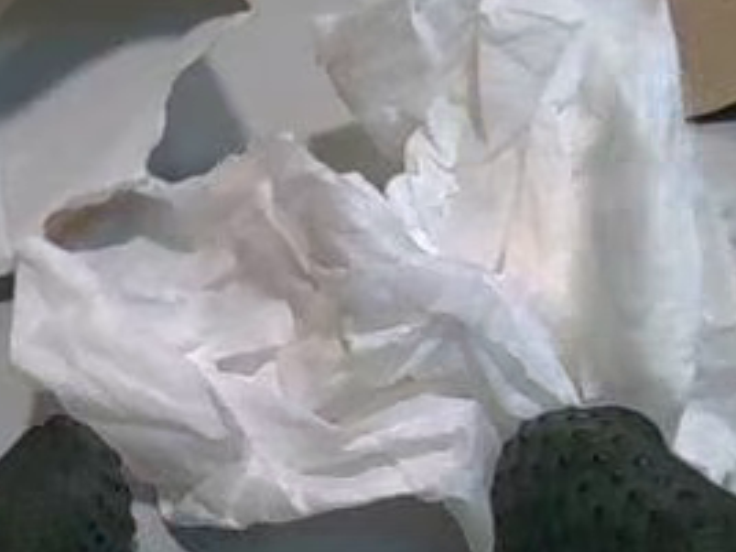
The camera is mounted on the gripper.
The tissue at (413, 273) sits 104 mm from the camera.
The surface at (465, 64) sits 131 mm from the camera.
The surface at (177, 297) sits 117 mm from the camera.
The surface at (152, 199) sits 129 mm from the camera.
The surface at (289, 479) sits 98 mm from the camera.
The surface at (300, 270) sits 112 mm from the camera.
